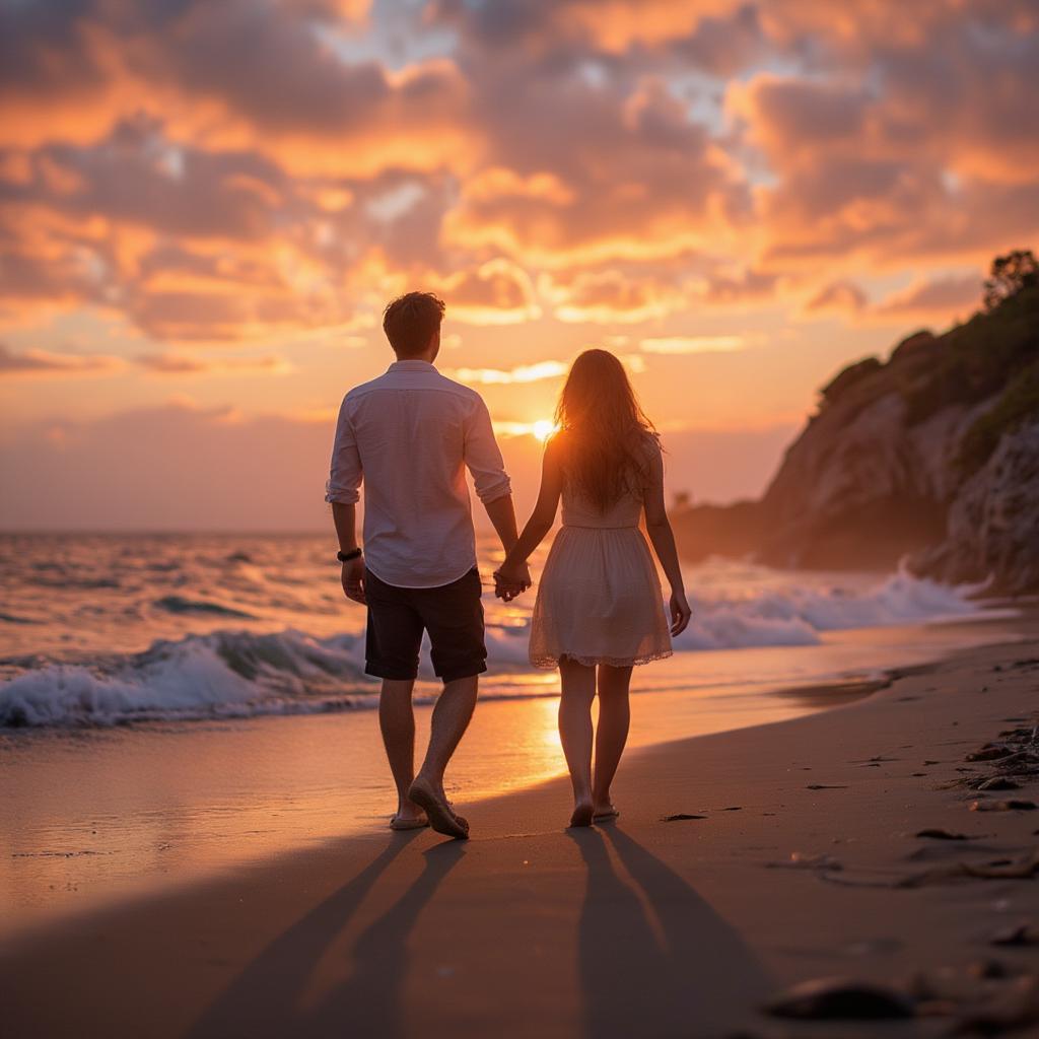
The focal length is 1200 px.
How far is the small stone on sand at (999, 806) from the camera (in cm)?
422.7
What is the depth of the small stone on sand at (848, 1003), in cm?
243.8
